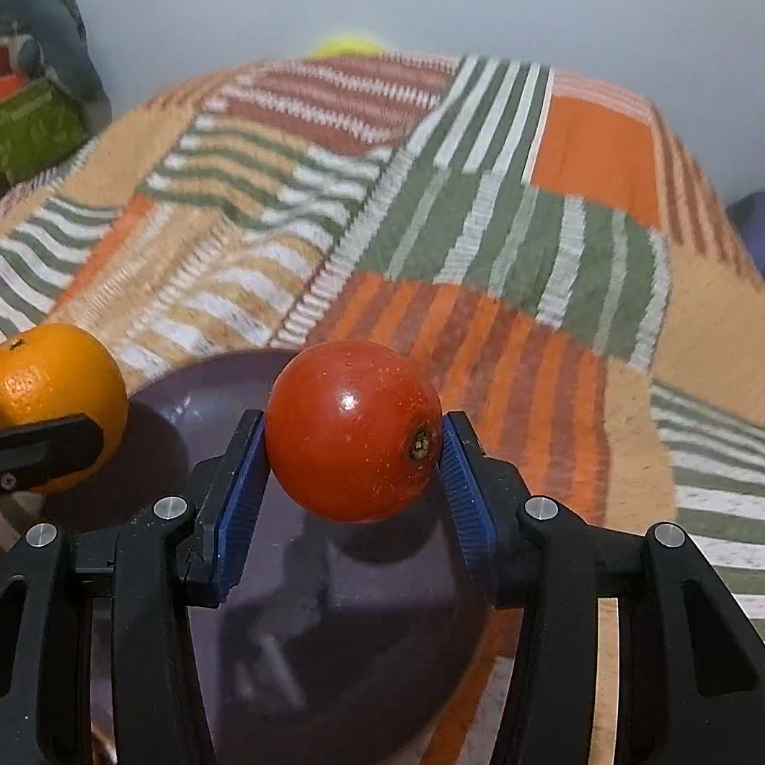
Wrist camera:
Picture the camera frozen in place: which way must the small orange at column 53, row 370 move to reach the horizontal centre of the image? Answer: Right
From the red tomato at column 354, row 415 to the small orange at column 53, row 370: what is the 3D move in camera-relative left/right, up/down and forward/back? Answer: Left by 96 mm / up by 4 mm / forward by 25 mm
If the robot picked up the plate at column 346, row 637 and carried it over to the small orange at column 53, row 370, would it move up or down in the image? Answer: Up
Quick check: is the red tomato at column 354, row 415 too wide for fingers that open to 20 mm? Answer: Yes
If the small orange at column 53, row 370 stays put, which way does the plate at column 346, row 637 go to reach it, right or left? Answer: Left
